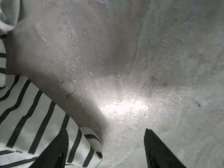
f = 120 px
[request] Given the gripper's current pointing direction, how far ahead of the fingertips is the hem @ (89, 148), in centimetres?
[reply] That'd be 1.8 centimetres.
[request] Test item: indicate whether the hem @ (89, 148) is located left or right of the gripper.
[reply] Left, judging by the image.
